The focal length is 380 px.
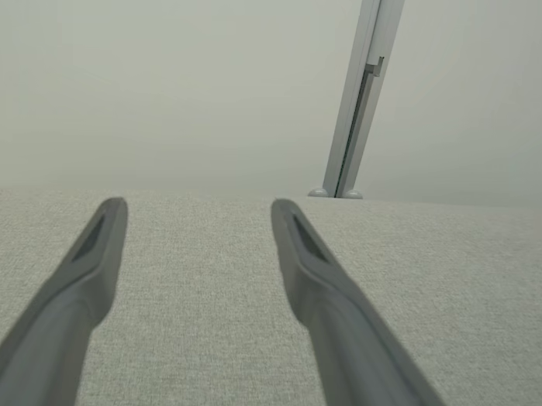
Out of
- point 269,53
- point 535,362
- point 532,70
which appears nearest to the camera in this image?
point 535,362

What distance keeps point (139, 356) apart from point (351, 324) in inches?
7.94

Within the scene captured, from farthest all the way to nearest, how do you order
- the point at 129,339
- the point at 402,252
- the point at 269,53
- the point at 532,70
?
the point at 532,70 → the point at 269,53 → the point at 402,252 → the point at 129,339

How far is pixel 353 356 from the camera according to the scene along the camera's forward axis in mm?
67

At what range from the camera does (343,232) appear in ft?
1.324

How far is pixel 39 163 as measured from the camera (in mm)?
706

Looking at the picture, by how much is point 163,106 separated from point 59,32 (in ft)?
0.721

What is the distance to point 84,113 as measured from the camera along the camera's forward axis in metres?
0.671

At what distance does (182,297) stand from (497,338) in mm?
225

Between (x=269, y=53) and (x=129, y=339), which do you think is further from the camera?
(x=269, y=53)

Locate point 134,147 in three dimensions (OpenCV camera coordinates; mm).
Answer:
(-269, -109, 717)

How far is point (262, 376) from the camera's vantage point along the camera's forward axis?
0.237 metres

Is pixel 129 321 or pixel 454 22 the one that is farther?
pixel 454 22

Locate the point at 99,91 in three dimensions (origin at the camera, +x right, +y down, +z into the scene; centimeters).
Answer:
(-31.6, -20.6, 65.6)

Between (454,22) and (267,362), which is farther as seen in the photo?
(454,22)

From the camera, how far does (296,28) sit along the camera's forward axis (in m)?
0.652

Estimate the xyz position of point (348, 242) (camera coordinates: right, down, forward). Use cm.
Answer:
(7.3, 3.8, 38.6)

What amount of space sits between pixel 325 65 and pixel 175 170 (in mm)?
345

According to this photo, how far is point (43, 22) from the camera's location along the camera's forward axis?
58.5 centimetres

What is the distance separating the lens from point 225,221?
0.395m

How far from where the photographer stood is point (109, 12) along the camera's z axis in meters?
0.594

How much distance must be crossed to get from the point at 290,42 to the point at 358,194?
34.1 cm

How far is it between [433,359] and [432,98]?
59.5cm
